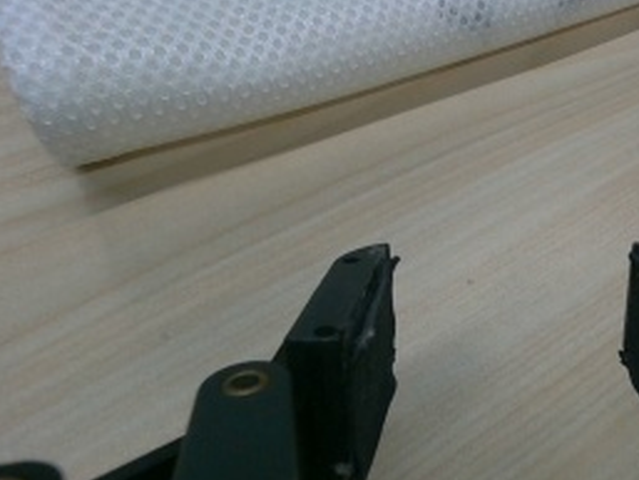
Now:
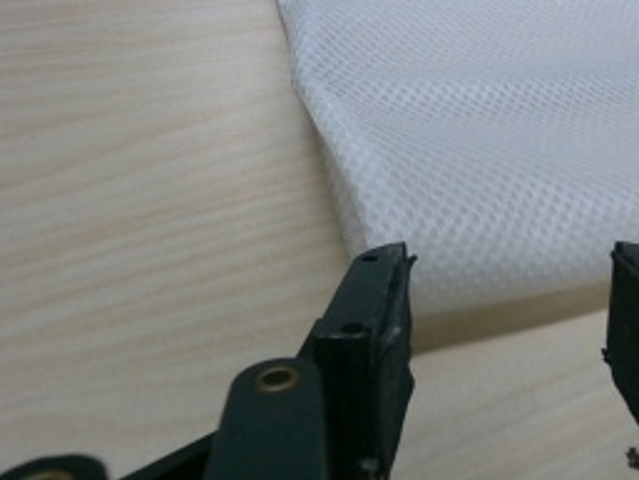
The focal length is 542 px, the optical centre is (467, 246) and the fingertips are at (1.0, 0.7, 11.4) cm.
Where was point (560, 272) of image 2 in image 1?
[282, 89]
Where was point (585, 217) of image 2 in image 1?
[307, 27]
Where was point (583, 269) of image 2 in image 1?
[311, 84]
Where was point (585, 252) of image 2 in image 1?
[309, 66]
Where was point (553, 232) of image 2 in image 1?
[269, 47]
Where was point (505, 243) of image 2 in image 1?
[207, 64]
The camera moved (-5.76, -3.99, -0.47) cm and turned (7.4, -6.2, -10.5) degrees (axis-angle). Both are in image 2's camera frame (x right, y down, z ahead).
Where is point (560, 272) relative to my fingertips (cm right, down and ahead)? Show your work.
Same point in image 1: (282, 89)
Lens distortion: small
Corrected for the turn = (282, 89) rotated by (-7.4, 6.2, 10.5) degrees = (373, 142)
Disparity in x = 373 − 560 = -187 px
Pixels from centre = 373 − 467 = -94 px
Depth = (focal length × move right − pixels from centre × move ahead) ÷ disparity = (542 × (-5.76) − (-94) × (-0.47)) ÷ (-187) = (-3121.92 − 44.18) ÷ (-187) = -3166.1 ÷ (-187) = 16.9 cm
Right of the camera = (x − centre x) × depth ÷ focal length = (560 − 467) × 16.9 ÷ 542 = 2.9 cm
Down from the camera = (y − centre y) × depth ÷ focal length = (272 − 246) × 16.9 ÷ 542 = 0.8 cm
Offset = (right, down, depth) − fingertips = (2.9, 0.8, 16.9) − (1.0, 0.7, 11.4) = (1.9, 0.1, 5.5) cm
Is that point where the fingertips would close? no
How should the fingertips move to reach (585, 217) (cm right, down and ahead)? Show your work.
Same point in image 1: (307, 27)
Lens distortion: small
Corrected for the turn = (307, 27) rotated by (-7.4, 6.2, 10.5) degrees = (408, 90)
Disparity in x = 408 − 585 = -177 px
Pixels from centre = 408 − 467 = -59 px
Depth = (focal length × move right − pixels from centre × move ahead) ÷ disparity = (542 × (-5.76) − (-59) × (-0.47)) ÷ (-177) = (-3121.92 − 27.73) ÷ (-177) = -3149.65 ÷ (-177) = 17.8 cm
Right of the camera = (x − centre x) × depth ÷ focal length = (585 − 467) × 17.8 ÷ 542 = 3.9 cm
Down from the camera = (y − centre y) × depth ÷ focal length = (217 − 246) × 17.8 ÷ 542 = -1.0 cm
Offset = (right, down, depth) − fingertips = (3.9, -1.0, 17.8) − (1.0, 0.7, 11.4) = (2.9, -1.7, 6.4) cm
Is that point where the fingertips would close? no
